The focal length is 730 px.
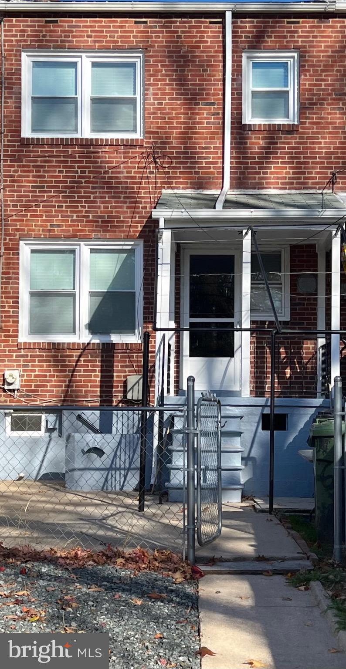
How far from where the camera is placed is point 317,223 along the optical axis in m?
10.0

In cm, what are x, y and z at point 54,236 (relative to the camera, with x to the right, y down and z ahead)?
(-179, -147, 1102)

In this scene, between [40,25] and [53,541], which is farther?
[40,25]

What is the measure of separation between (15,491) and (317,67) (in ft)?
24.9

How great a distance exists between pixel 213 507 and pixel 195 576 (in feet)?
4.37

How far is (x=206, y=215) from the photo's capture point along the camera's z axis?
10.1 metres

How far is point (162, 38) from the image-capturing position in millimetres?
11125

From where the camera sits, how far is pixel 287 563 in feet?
20.0

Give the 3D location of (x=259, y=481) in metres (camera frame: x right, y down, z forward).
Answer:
(1.13, 1.92, 9.60)

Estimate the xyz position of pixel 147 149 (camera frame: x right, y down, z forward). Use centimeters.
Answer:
(-39, -280, 1108)

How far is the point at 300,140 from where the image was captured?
36.4 feet

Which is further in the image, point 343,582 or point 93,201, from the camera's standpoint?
point 93,201

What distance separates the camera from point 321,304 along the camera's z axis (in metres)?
11.2

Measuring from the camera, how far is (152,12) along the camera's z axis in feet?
36.4

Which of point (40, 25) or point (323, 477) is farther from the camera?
point (40, 25)

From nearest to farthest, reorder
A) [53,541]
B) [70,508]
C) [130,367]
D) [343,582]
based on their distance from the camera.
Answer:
1. [343,582]
2. [53,541]
3. [70,508]
4. [130,367]

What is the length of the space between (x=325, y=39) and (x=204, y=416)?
7070 millimetres

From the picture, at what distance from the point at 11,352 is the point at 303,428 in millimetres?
4408

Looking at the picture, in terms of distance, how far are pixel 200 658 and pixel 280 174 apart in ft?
27.0

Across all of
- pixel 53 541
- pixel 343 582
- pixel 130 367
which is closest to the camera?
pixel 343 582

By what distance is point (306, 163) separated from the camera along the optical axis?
36.3ft

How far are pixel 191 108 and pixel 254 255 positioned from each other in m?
2.43

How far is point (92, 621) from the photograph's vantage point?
4578 millimetres
